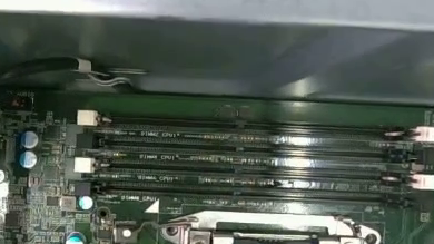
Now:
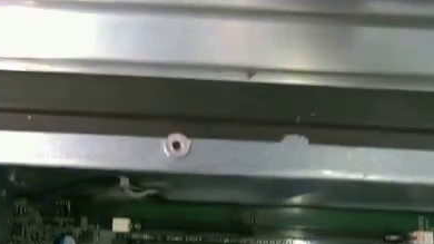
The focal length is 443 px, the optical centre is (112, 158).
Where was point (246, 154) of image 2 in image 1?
out of view
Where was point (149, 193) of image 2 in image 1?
[119, 81]
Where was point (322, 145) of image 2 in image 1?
out of view
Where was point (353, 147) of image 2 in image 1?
out of view
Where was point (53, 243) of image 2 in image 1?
[16, 139]
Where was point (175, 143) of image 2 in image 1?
out of view
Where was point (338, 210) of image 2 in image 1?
[335, 103]
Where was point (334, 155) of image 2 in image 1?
out of view
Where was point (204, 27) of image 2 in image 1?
out of view
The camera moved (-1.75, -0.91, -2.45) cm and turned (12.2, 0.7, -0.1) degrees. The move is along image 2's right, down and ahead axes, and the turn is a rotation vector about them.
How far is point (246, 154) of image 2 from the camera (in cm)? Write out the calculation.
Same point in image 1: out of view, so can't triangulate
Depth by eye ≈ 8.6 cm
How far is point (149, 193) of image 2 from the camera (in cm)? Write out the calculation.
Same point in image 1: (119, 81)
Lens distortion: small
Corrected for the turn = (119, 81) rotated by (-12.2, -0.7, 0.1) degrees = (114, 176)
Shift in x = 114 − 149 = -35 px
Pixels from centre = 114 − 112 = 2 px
Depth = (focal length × move right − pixels from centre × move ahead) / shift = (443 × (-1.75) − 2 × (-2.45)) / (-35) = (-775.25 − (-4.9)) / (-35) = -770.35 / (-35) = 22.0 cm
